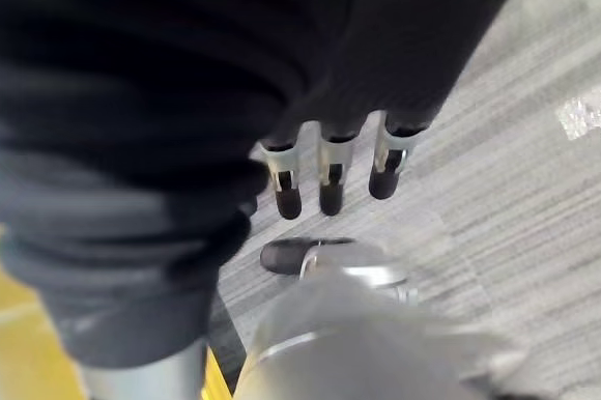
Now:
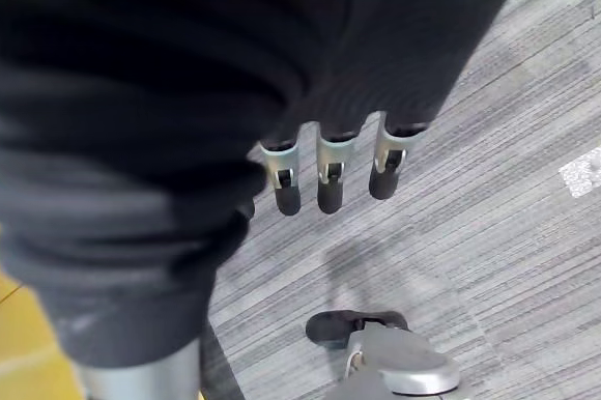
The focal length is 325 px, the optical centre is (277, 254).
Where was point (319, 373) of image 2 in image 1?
hidden
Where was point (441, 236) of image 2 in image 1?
[438, 181]
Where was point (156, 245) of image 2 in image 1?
on the gripper
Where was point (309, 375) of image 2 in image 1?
hidden
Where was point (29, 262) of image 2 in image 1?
on the gripper
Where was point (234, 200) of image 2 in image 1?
on the gripper
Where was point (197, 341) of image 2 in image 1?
on the gripper
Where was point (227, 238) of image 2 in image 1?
on the gripper
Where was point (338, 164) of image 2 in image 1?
on the gripper
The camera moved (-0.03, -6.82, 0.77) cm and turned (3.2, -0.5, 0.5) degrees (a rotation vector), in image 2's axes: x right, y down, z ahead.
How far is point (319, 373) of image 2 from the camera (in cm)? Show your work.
In image 1: hidden, so can't triangulate
Depth by eye ≈ 62.1 cm
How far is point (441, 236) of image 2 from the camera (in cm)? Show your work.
In image 1: (438, 181)
Lens distortion: small
With the camera's turn undone = (438, 181) rotated by (-3.2, 0.5, -0.5) degrees = (439, 198)
Parallax in y = 198 − 236 = -38 px
Pixels from centre = 198 − 254 = -56 px
Depth = (focal length × move down − pixels from centre × move ahead) / parallax = (325 × (-6.82) − (-56) × 0.77) / (-38) = (-2216.5 − (-43.12)) / (-38) = -2173.38 / (-38) = 57.2 cm
